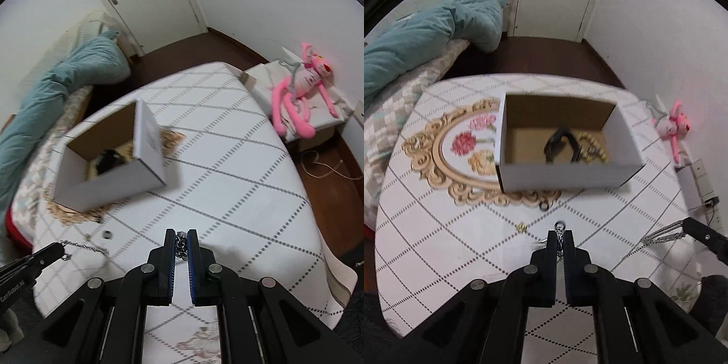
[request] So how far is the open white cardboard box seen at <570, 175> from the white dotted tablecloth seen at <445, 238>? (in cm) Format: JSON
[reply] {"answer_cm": 18}
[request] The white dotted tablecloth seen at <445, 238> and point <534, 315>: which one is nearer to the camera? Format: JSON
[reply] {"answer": "point <534, 315>"}
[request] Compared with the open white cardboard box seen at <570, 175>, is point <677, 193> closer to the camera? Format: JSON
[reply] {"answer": false}
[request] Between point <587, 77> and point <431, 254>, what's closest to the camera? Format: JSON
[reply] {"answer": "point <431, 254>"}
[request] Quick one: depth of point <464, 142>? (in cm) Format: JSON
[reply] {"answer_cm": 25}
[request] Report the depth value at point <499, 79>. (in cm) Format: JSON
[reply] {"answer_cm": 33}
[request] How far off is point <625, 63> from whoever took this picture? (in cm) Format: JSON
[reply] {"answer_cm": 101}
